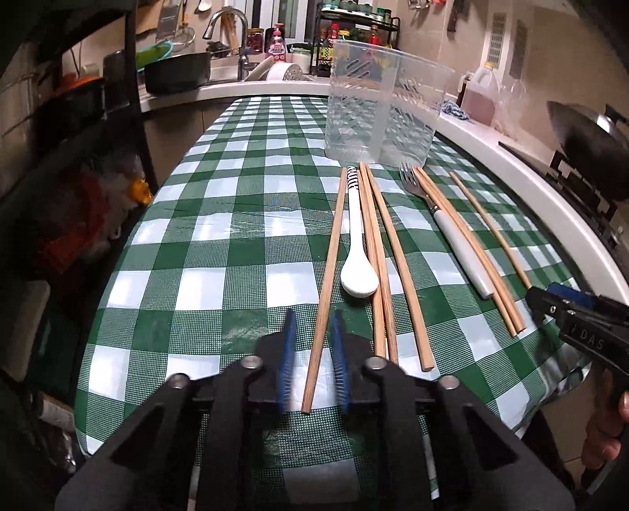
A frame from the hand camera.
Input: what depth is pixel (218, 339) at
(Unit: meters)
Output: 0.118 meters
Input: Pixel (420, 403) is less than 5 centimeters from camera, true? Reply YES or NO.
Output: NO
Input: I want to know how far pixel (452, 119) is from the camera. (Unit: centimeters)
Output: 44.3 centimeters
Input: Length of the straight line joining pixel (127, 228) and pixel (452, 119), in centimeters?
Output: 99.6 centimeters
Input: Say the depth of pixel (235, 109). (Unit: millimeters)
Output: 491 millimeters
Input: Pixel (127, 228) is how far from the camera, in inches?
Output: 24.4 inches
